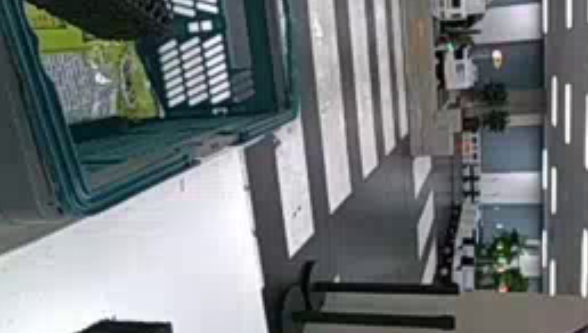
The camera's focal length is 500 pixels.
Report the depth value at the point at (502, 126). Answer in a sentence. The point at (502, 126) has a depth from the camera of 12.19 m.
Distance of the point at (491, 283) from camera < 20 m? yes
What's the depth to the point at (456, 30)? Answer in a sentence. Relative to the camera, the point at (456, 30) sits at a depth of 9.56 m.
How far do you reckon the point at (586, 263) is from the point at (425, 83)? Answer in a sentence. Taking depth into account, the point at (586, 263) and the point at (425, 83) are 4.17 m apart.
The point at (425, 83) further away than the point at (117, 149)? yes
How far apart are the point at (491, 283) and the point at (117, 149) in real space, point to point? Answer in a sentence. The straight-line distance between the point at (491, 283) and the point at (117, 149) is 11.25 m.
